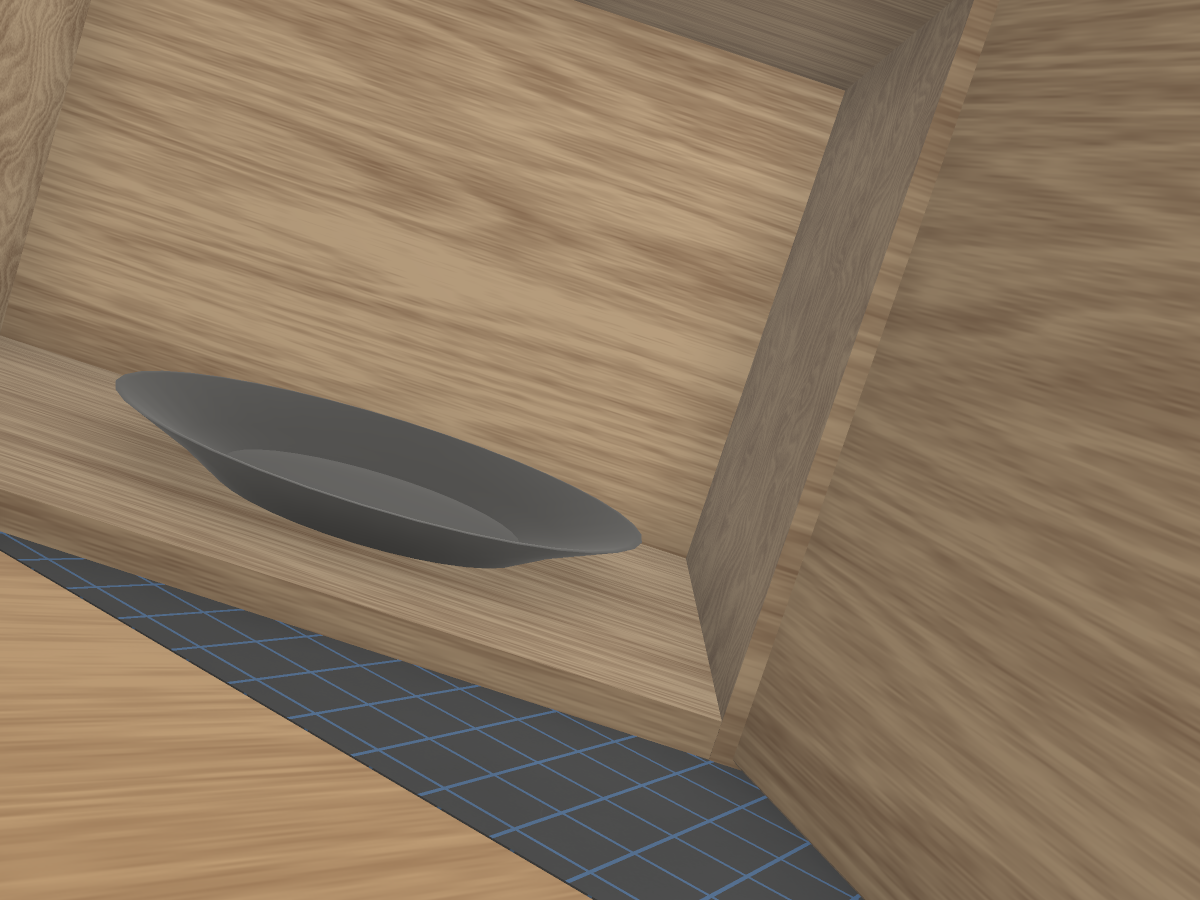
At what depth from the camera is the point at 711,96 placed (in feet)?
2.212

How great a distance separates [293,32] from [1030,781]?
50.8cm

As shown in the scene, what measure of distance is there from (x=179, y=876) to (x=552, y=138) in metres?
0.470

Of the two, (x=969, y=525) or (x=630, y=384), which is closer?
(x=969, y=525)

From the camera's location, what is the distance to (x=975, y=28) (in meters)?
0.417

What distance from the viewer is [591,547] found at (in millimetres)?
565

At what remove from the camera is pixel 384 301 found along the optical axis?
0.689m

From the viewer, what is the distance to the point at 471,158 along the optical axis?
2.230 feet

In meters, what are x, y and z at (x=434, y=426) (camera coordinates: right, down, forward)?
(-0.081, -0.012, 0.696)

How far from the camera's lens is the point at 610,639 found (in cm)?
49.9

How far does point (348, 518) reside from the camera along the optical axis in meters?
0.491

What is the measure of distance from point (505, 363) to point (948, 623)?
0.366m

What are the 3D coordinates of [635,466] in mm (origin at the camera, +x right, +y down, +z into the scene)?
(17, 8, 696)

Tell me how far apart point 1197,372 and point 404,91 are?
1.503 feet

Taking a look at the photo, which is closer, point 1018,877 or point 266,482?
point 1018,877

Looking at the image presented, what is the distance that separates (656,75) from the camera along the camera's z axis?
67.3 centimetres

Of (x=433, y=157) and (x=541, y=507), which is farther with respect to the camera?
(x=433, y=157)

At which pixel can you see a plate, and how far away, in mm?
(375, 475), 631 mm
